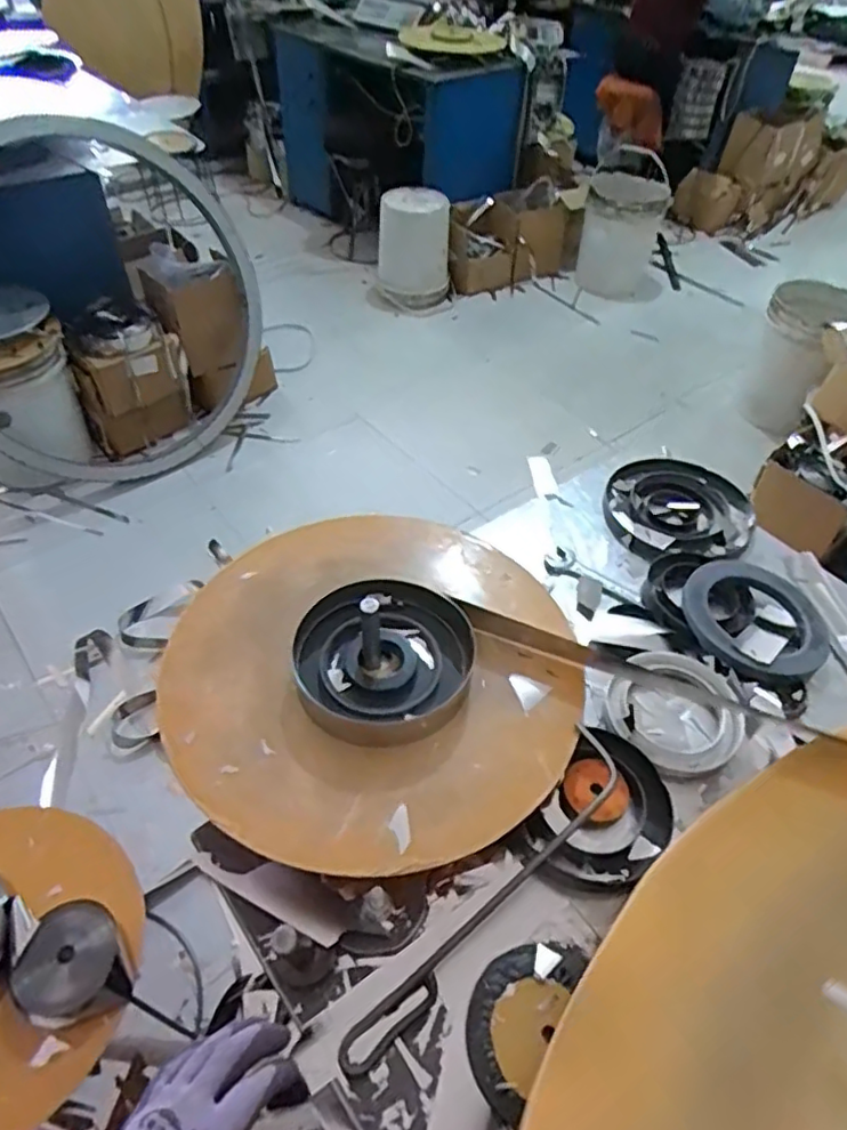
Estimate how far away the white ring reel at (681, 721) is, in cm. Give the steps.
Edge pixels: (628, 659), (735, 756)
Physical span ≈ 14.5 cm
Span in pixels = √((735 - 628)² + (756 - 659)²) = 144 px
Focal length ≈ 680 px
Depth = focal length × physical span / span in pixels = 680 × 14.5 / 144 = 68.5 cm
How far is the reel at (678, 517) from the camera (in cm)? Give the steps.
Edge pixels: (602, 508), (753, 508)
Physical span ≈ 19.9 cm
Span in pixels = 753 - 602 = 151 px
Depth = focal length × physical span / span in pixels = 680 × 19.9 / 151 = 89.6 cm
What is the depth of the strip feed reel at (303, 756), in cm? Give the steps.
Edge pixels: (156, 696), (583, 696)
Physical span ≈ 40.8 cm
Span in pixels = 583 - 156 = 427 px
Depth = focal length × physical span / span in pixels = 680 × 40.8 / 427 = 65.0 cm
